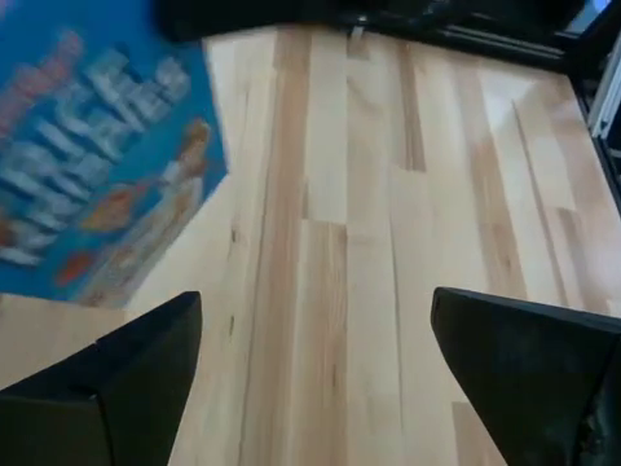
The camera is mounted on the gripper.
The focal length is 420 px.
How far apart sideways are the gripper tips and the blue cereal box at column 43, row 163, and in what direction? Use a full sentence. In the left-right direction, the blue cereal box at column 43, row 163 is displaced from the claw by 2.1 inches to the left.
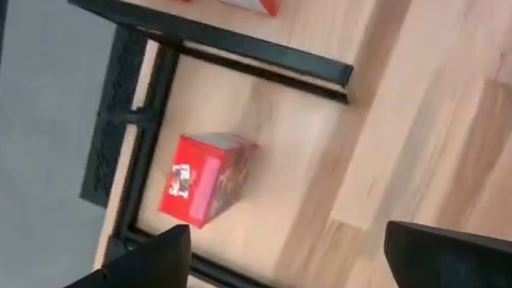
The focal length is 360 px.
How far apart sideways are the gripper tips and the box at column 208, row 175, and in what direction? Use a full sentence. In the left-right direction, the box at column 208, row 175 is displaced from the claw by 1.9 inches to the left.
